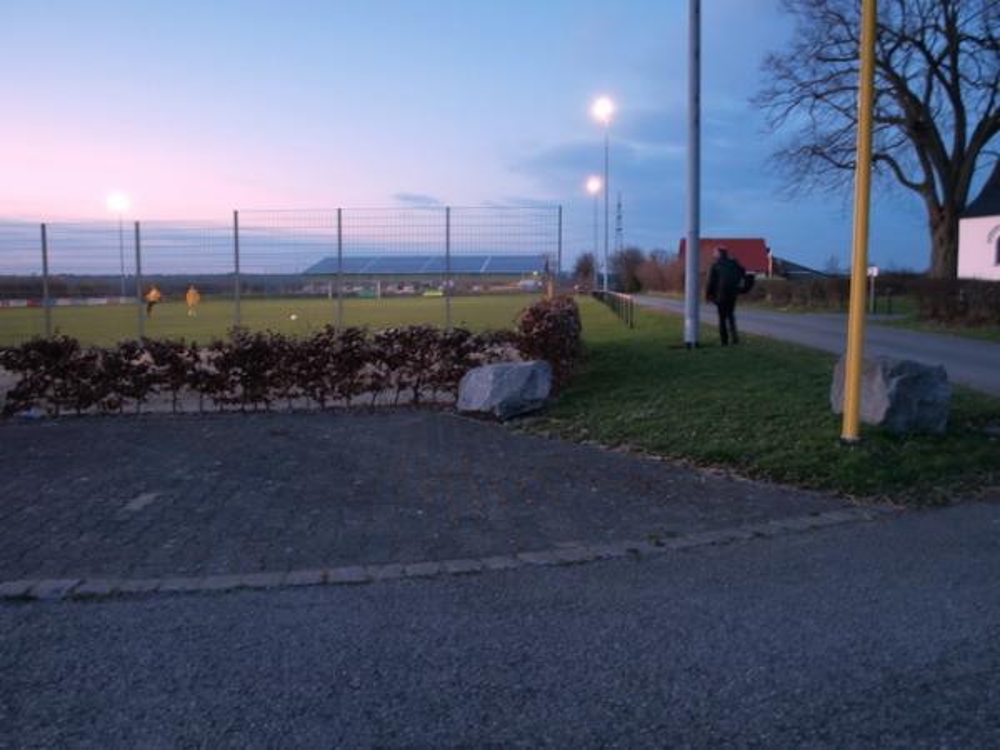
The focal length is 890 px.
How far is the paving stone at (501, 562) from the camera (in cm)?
499.6
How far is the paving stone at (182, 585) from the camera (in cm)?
467.2
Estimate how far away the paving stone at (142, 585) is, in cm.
467.2
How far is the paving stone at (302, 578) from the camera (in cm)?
477.3
